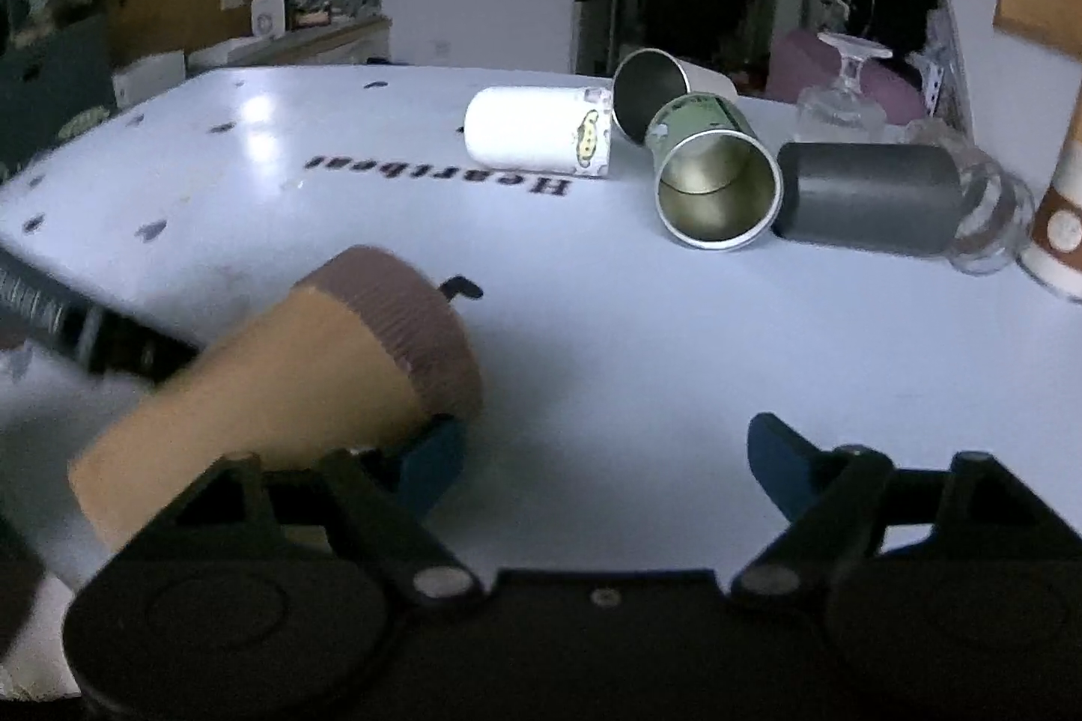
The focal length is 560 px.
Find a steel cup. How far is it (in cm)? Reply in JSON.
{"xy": [651, 89], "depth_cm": 42.1}
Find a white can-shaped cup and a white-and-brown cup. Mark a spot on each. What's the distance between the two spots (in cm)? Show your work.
White can-shaped cup: at (535, 132), depth ≈ 35.4 cm
White-and-brown cup: at (1074, 224), depth ≈ 28.8 cm
Offset across the image ≈ 37.7 cm
Depth offset = 35.4 - 28.8 = 6.6 cm
Total distance = sqrt(offset across the image^2 + depth offset^2) = sqrt(37.7^2 + 6.6^2) = 38.3 cm
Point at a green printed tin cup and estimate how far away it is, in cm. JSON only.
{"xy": [710, 176], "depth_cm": 31.2}
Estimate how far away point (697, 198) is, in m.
0.319
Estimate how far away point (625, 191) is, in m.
0.372
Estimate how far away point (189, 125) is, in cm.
46.4
